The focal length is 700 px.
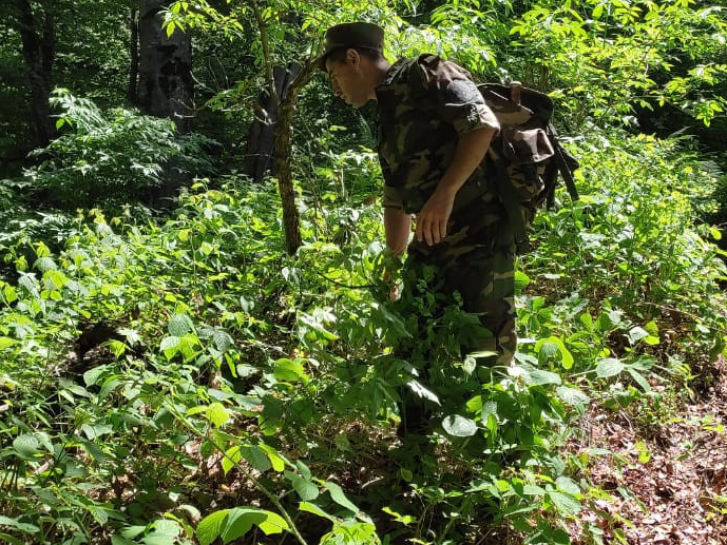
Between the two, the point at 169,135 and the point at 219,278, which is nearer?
the point at 219,278

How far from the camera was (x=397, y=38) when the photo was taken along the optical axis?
4.53 meters

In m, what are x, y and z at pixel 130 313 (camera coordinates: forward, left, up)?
(4.37, 1.40, -0.25)

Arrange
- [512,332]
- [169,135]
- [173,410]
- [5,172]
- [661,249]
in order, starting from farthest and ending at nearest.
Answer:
[5,172] > [169,135] > [661,249] > [512,332] > [173,410]

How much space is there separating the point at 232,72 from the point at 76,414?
1136 centimetres

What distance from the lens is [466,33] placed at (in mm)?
6357

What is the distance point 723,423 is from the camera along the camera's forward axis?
3932 mm

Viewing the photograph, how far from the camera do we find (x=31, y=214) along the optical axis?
28.2ft

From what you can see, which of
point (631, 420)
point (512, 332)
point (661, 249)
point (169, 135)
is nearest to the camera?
point (512, 332)

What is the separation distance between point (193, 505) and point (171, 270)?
79.2 inches

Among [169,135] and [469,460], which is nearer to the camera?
[469,460]

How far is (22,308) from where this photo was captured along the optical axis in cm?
406

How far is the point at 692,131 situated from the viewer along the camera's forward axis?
1122cm

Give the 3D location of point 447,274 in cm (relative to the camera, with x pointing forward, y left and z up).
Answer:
(314, -39, -1)

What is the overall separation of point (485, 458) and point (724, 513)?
4.38 feet

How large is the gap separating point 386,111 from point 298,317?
1.06m

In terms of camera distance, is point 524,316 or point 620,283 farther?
point 620,283

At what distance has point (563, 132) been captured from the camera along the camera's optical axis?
778cm

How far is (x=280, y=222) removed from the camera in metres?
5.28

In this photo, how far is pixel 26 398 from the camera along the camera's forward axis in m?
3.15

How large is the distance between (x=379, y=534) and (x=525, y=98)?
203 centimetres

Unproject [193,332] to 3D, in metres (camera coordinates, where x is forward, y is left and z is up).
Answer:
(3.00, 0.70, -0.25)

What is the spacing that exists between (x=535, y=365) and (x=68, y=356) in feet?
8.26
